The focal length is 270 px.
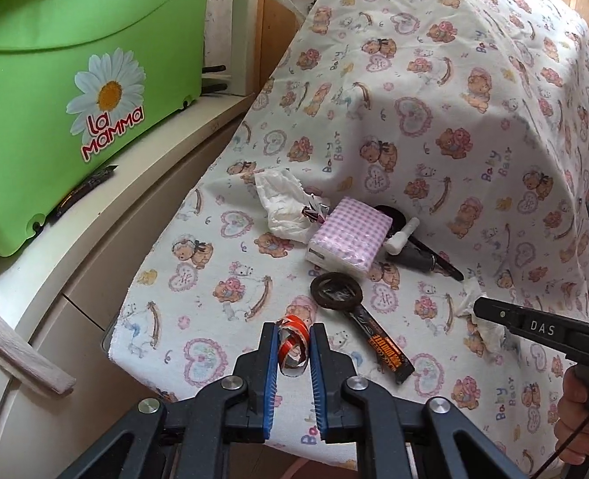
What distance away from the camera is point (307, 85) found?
28.5 centimetres

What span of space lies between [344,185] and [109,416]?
19.14 inches

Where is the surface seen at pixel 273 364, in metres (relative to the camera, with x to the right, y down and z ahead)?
(-0.007, 0.044, 0.088)

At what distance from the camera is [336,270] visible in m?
0.219

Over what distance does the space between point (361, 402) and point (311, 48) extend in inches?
14.04

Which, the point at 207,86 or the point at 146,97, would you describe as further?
the point at 207,86

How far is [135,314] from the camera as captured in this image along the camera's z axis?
0.182 meters

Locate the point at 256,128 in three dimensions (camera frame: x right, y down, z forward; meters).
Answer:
(-0.047, -0.141, 0.322)

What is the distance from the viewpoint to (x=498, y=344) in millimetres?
180

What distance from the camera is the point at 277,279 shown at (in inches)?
8.59

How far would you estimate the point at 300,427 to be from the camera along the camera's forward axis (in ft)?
0.475

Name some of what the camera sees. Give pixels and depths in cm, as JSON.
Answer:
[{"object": "bear-print cloth", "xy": [490, 112], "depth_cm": 17.0}, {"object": "curled red-and-silver wrapper", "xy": [292, 346], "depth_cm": 10.5}, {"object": "dark wrapper", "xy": [362, 319], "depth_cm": 19.5}, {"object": "pink checked tissue pack", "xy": [349, 242], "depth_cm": 21.5}]

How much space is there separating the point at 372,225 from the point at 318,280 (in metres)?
0.069

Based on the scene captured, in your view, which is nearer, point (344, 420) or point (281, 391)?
point (344, 420)

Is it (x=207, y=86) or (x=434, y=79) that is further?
(x=207, y=86)

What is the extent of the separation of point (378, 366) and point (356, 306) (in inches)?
1.96

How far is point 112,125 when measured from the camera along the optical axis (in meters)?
0.245

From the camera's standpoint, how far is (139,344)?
167mm
